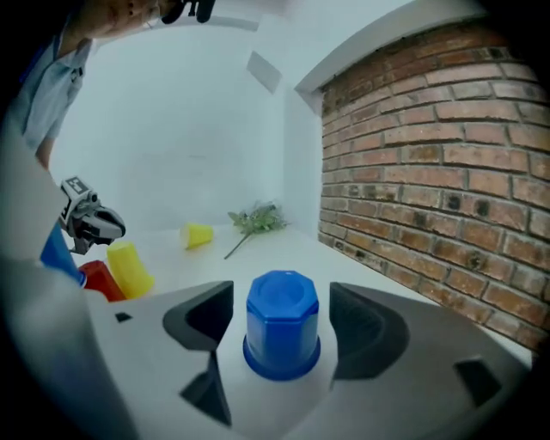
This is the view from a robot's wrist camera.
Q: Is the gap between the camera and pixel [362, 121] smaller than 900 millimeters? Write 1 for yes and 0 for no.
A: 1
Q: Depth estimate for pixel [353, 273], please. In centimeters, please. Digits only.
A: 19.8
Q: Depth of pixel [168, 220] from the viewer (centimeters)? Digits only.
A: 50.4
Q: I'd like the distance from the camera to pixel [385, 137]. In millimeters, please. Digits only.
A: 298
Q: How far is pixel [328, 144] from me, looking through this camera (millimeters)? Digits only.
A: 527
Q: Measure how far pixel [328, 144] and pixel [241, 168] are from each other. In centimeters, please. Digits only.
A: 43.1
